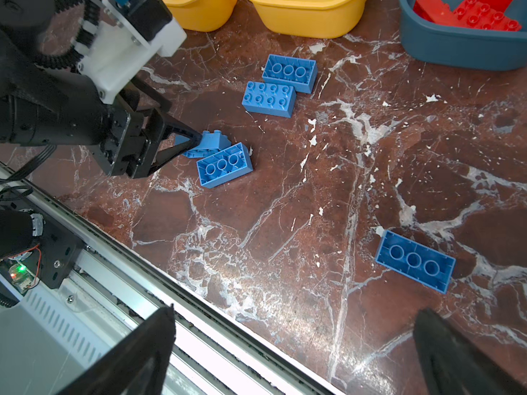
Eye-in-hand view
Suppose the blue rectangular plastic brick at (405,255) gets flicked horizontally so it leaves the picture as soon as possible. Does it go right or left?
right
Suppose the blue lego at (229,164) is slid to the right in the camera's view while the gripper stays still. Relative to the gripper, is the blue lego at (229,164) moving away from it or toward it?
toward it
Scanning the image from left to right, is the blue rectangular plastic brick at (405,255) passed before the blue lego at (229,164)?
no
